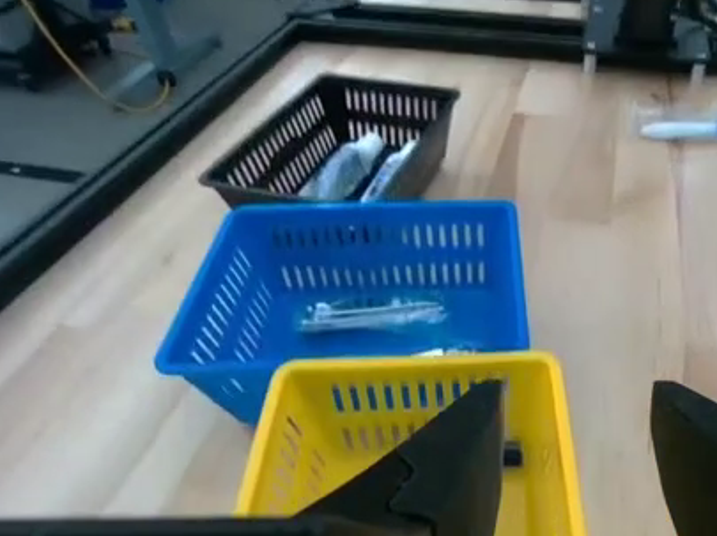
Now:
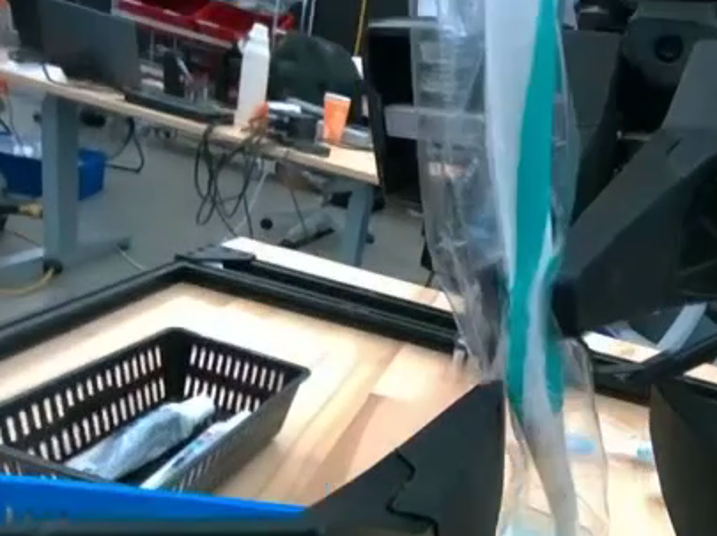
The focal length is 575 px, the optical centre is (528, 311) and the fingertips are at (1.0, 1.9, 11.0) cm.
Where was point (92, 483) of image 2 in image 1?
[326, 204]
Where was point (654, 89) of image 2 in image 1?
out of view
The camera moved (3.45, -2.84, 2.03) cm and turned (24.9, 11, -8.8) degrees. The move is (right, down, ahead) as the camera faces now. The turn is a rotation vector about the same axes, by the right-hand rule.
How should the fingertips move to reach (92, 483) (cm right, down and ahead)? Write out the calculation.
In image 1: (326, 204)
Lens distortion: small
Corrected for the turn = (326, 204) rotated by (-24.9, -11, 8.8) degrees = (191, 417)
Disparity in x = 191 - 92 = 99 px
Pixels from centre = 191 - 528 = -337 px
Depth = (focal length * move right - pixels from centre * move ahead) / disparity = (575 * 3.45 - (-337) * 2.03) / 99 = (1983.75 - (-684.11)) / 99 = 2667.86 / 99 = 26.9 cm
Right of the camera ~ -20.7 cm
Down from the camera ~ 8.2 cm
Offset = (right, down, depth) - fingertips = (-20.7, 8.2, 26.9) - (1.0, 1.9, 11.0) = (-21.7, 6.3, 15.9) cm
Is that point where the fingertips would close? no
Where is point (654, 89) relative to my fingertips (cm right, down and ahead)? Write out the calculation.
In image 1: out of view, so can't triangulate
Depth by eye ~ 15.3 cm
Right of the camera = (x - centre x) * depth / focal length = (654 - 528) * 15.3 / 575 = 3.4 cm
Down from the camera = (y - centre y) * depth / focal length = (89 - 311) * 15.3 / 575 = -5.9 cm
Offset = (right, down, depth) - fingertips = (3.4, -5.9, 15.3) - (1.0, 1.9, 11.0) = (2.4, -7.8, 4.3) cm
Is that point where the fingertips would close? no
